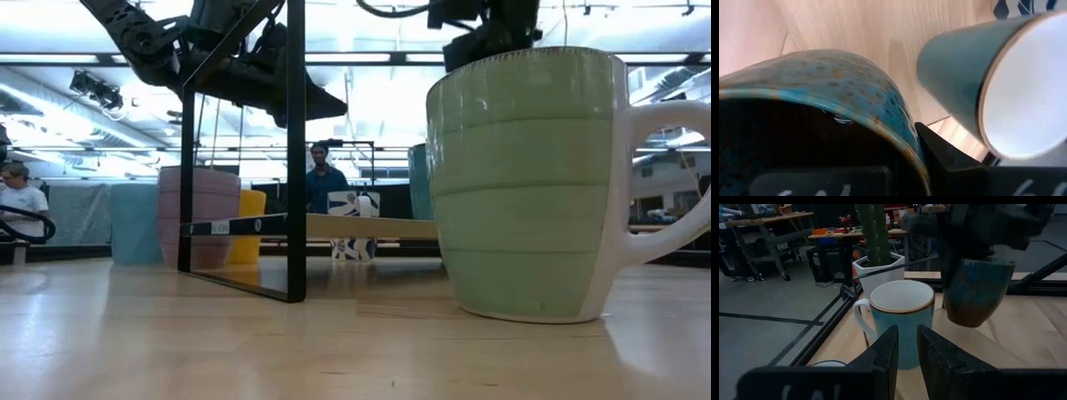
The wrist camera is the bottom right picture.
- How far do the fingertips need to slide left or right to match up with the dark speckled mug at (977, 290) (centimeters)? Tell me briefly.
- Close to 10.4 centimeters to the right.
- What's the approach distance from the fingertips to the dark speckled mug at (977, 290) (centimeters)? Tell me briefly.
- Roughly 13.7 centimeters ahead of the tips.
